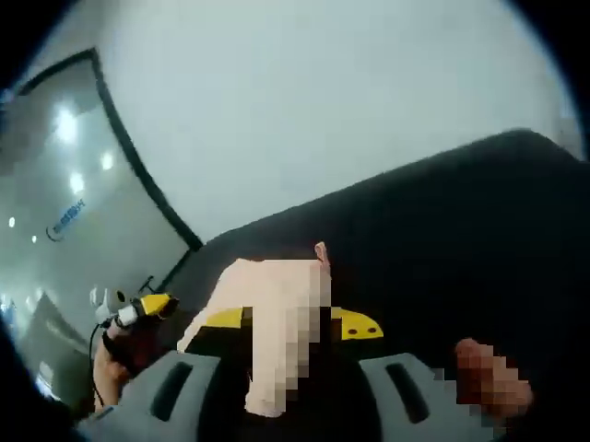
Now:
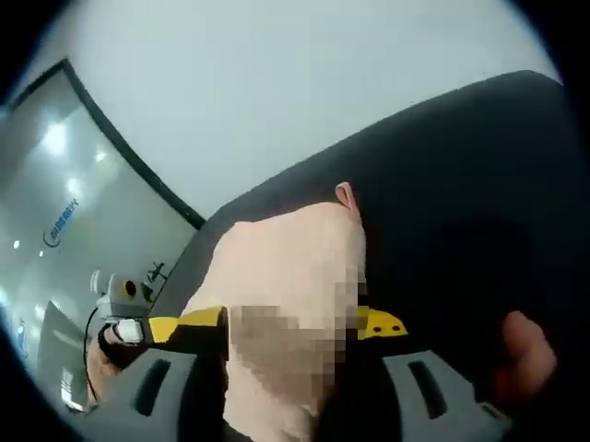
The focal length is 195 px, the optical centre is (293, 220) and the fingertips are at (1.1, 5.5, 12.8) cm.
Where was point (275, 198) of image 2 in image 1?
[270, 237]
